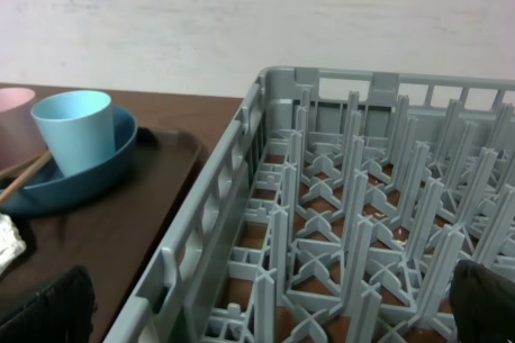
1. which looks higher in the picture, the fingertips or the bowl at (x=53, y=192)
The bowl at (x=53, y=192).
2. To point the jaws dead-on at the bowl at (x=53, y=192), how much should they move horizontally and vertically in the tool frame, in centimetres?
20 cm left; 10 cm down.
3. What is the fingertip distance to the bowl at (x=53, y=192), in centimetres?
Approximately 31 cm.
